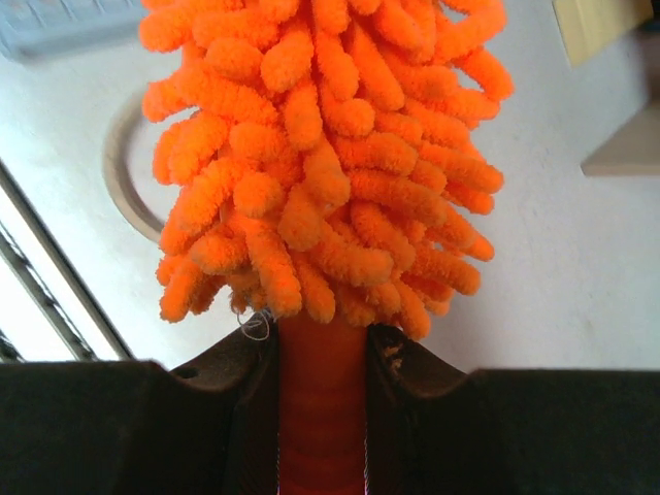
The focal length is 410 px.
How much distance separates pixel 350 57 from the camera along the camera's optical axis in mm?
91

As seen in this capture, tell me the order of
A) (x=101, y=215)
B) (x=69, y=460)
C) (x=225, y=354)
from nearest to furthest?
(x=69, y=460), (x=225, y=354), (x=101, y=215)

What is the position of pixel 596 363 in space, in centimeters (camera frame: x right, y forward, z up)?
(24.9, 37.7, -10.4)

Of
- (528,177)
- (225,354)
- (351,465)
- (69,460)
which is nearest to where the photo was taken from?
(69,460)

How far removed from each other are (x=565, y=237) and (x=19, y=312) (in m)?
0.382

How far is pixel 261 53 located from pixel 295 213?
0.116ft

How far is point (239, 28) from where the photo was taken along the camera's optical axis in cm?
8.6

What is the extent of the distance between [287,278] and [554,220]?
308mm

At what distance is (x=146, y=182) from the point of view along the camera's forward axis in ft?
0.728

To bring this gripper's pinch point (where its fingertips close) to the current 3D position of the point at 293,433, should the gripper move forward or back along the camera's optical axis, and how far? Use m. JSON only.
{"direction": "back", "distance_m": 0.042}

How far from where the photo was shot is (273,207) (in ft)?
0.295

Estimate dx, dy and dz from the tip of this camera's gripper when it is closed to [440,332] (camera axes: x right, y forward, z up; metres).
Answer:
(0.086, 0.159, -0.044)

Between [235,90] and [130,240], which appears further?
[130,240]

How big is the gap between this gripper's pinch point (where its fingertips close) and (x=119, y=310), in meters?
0.142

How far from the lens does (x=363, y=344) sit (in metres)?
0.106

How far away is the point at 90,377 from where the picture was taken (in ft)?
0.113

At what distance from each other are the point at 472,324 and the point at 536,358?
81mm

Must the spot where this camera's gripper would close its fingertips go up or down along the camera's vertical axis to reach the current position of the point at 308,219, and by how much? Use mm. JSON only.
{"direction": "up", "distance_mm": 24}

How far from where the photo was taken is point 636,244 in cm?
36.8

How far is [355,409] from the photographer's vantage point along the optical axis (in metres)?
0.109

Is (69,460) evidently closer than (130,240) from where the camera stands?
Yes

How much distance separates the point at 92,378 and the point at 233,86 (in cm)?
7.1

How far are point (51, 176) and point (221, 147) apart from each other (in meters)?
0.165

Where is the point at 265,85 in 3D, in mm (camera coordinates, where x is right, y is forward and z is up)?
(-14, 89, 37)

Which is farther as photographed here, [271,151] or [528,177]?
[528,177]

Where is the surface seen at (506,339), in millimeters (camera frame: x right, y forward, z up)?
(146, 333, -72)

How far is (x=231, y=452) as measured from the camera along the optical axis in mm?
62
